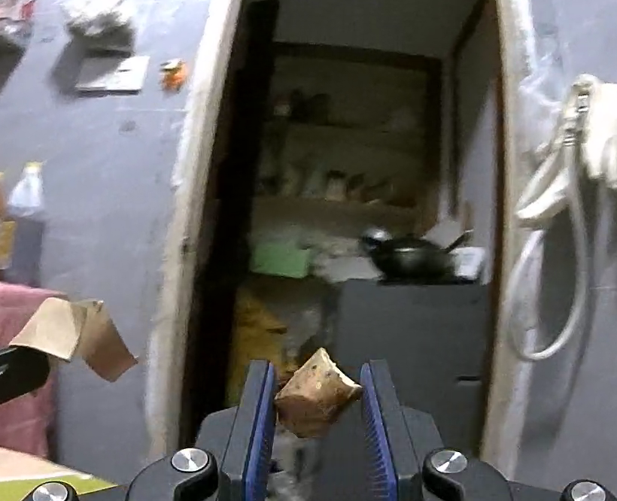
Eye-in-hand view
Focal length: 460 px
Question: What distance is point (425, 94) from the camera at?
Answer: Roughly 2.25 m from the viewpoint.

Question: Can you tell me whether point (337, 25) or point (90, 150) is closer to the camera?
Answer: point (90, 150)

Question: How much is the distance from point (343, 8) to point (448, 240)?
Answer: Close to 1.13 m.

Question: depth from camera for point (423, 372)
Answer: That's 1.21 m.

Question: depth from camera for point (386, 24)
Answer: 1.99 m.

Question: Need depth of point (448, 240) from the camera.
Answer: Roughly 1.88 m from the viewpoint.

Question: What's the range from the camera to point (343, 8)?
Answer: I'd say 1.88 m.

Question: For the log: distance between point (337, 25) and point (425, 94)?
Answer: Around 0.58 m, point to point.

